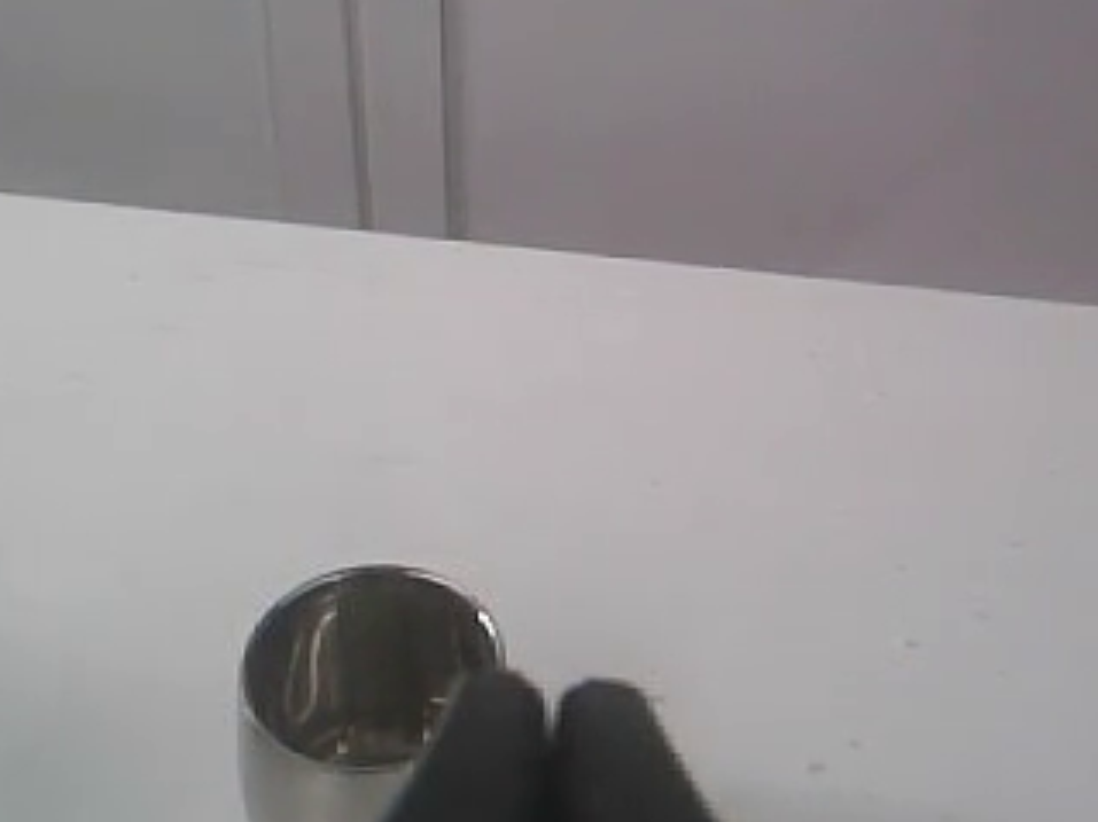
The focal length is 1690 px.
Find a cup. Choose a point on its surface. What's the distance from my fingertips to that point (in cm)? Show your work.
Where the fingertips would meet: at (542, 799), depth: about 12.0 cm
Cup: at (359, 662), depth: about 48.4 cm
Forward = object depth - fingertip depth = 48.4 - 12.0 = 36.4 cm
Right of the fingertips: about -5.4 cm
Down from the fingertips: about 5.7 cm
Straight-line distance = sqrt(forward^2 + right^2 + down^2) = sqrt(36.4^2 + (-5.4)^2 + 5.7^2) = 37.2 cm
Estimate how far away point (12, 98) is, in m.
1.271
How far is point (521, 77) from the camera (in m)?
1.171
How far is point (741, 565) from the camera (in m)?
0.584
